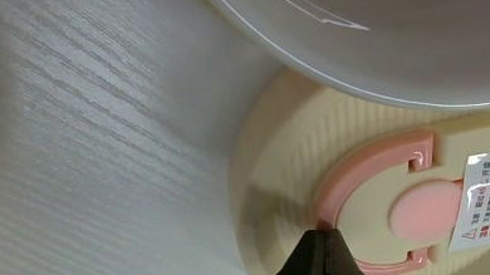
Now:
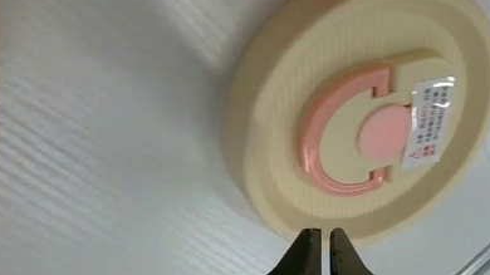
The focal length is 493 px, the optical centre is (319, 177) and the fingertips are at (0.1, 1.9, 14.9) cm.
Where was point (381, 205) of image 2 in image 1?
out of view
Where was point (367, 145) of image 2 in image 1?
[402, 224]
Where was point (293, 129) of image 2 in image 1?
[307, 199]
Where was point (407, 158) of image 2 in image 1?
[458, 239]
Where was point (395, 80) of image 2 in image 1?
[440, 152]
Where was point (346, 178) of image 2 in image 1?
[374, 258]
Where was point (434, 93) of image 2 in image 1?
out of view
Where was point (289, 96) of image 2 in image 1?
[303, 161]
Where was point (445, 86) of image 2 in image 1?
out of view
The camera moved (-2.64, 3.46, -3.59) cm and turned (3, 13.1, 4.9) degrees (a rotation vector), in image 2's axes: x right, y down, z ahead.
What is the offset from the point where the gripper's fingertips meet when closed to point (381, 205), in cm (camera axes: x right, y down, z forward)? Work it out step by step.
Same point in image 1: out of view, so can't triangulate
Depth: about 22.1 cm
Right of the camera = (x - centre x) * depth / focal length = (381 - 319) * 22.1 / 493 = 2.8 cm
Down from the camera = (y - centre y) * depth / focal length = (205 - 177) * 22.1 / 493 = 1.3 cm
From the fingertips = (right, down, depth) - fingertips = (2.8, 1.3, 22.1) - (0.1, 1.9, 14.9) = (2.7, -0.6, 7.2) cm
Would closing now pinch that exact spot? no
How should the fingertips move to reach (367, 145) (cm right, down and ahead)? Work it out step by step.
Same point in image 1: (402, 224)
Lens distortion: small
Corrected for the turn = (402, 224) rotated by (-3, -13.1, -4.9) degrees = (294, 247)
Shift in y = 247 - 145 = 102 px
Pixels from centre = 247 - 177 = 70 px
Depth = (focal length * move down - pixels from centre * move ahead) / shift = (493 * 3.46 - 70 * (-3.59)) / 102 = (1705.78 - (-251.3)) / 102 = 1957.08 / 102 = 19.2 cm
Right of the camera = (x - centre x) * depth / focal length = (367 - 319) * 19.2 / 493 = 1.9 cm
Down from the camera = (y - centre y) * depth / focal length = (145 - 177) * 19.2 / 493 = -1.2 cm
From the fingertips = (right, down, depth) - fingertips = (1.9, -1.2, 19.2) - (0.1, 1.9, 14.9) = (1.8, -3.1, 4.3) cm
Would closing now pinch that exact spot? no
